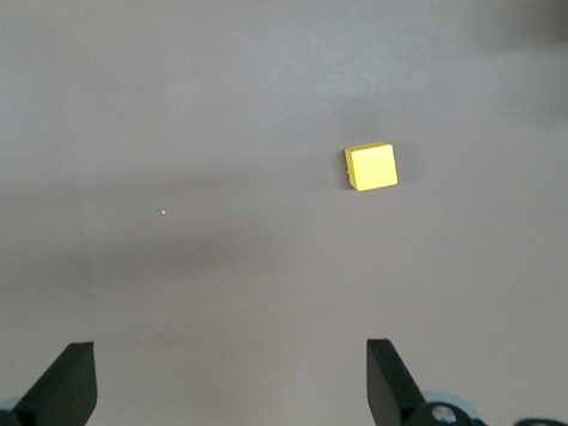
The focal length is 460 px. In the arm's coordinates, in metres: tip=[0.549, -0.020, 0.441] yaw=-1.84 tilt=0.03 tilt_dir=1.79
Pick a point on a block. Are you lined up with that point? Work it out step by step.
Block: at (371, 166)
Going straight down, the gripper lands at: (260, 182)
Offset right in the image: about 0.132 m
Offset up in the image: about 0.024 m
Image right, in the arm's axes = (cos(yaw), sin(yaw)) = (cos(-1.84), sin(-1.84)) = (-0.266, -0.964)
Image up, in the arm's axes = (-sin(yaw), cos(yaw)) = (0.964, -0.266)
Move = offset right * image right + offset up * image up = 0.132 * (-0.266, -0.964) + 0.024 * (0.964, -0.266) = (-0.012, -0.134) m
Goal = tip + move = (0.549, -0.020) + (-0.012, -0.134) = (0.537, -0.154) m
Distance to move = sqrt((-0.012)^2 + (-0.134)^2) = 0.135 m
Lined up (within 0.02 m)? 0.135 >= 0.02, so no
